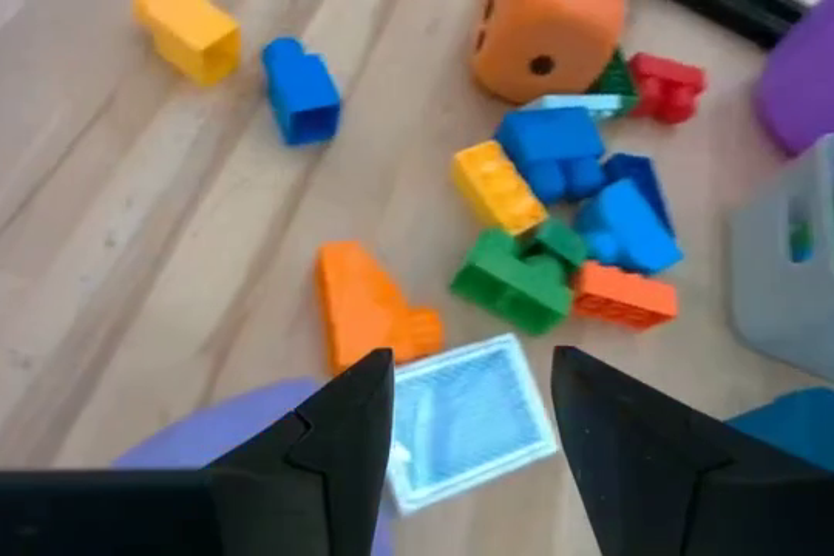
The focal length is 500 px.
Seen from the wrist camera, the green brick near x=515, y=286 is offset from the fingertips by 3.9 cm to the right.
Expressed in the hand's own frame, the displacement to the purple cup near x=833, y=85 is 30.5 cm to the right, 6.3 cm up and 31.4 cm forward.
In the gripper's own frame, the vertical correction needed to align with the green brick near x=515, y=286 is 4.3 cm down.
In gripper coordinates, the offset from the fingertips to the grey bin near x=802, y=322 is 22.0 cm to the right, 7.3 cm down and 17.8 cm forward.
